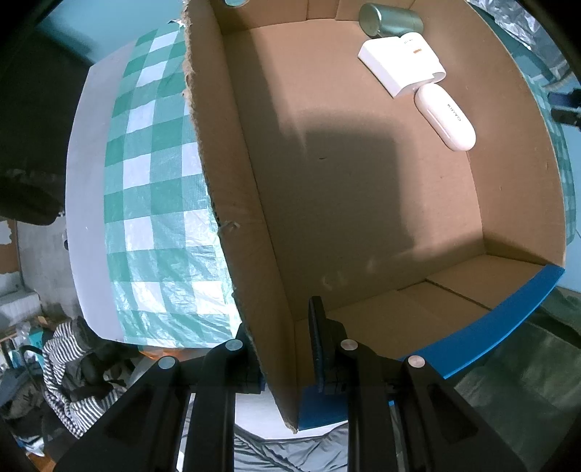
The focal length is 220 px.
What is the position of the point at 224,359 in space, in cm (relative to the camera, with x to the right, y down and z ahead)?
(-2.3, 4.2, 7.0)

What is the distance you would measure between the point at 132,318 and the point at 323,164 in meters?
0.314

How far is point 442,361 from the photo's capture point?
9.1 centimetres

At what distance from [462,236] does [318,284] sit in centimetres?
18.3

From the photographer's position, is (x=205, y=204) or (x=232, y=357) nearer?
(x=232, y=357)

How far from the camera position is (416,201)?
0.199m

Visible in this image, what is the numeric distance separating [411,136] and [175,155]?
0.264 metres

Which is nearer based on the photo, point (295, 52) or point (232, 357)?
point (232, 357)

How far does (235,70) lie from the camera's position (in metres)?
0.181

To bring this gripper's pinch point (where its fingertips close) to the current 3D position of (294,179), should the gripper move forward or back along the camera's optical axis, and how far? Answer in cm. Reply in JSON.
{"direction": "forward", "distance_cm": 6.4}

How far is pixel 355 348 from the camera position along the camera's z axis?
7.7cm

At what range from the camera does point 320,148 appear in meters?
0.192

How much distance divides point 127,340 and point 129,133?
301mm

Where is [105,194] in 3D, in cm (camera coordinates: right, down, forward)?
(-25.2, -6.7, 22.1)

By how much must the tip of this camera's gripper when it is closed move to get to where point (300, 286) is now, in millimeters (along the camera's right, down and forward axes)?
(10, 4, 73)

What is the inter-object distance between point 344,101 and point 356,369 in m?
0.223

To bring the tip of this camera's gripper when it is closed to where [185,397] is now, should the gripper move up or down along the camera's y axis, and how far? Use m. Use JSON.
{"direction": "down", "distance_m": 0.022}

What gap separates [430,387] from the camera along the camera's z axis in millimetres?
52

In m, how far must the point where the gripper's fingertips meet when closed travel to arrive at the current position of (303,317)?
0.081

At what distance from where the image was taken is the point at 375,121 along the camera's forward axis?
188 millimetres

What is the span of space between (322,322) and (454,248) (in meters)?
0.207

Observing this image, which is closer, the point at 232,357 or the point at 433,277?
the point at 232,357

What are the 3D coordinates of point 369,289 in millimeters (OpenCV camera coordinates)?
(77, 44, 204)

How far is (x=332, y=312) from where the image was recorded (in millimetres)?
198

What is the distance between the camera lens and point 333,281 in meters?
0.203
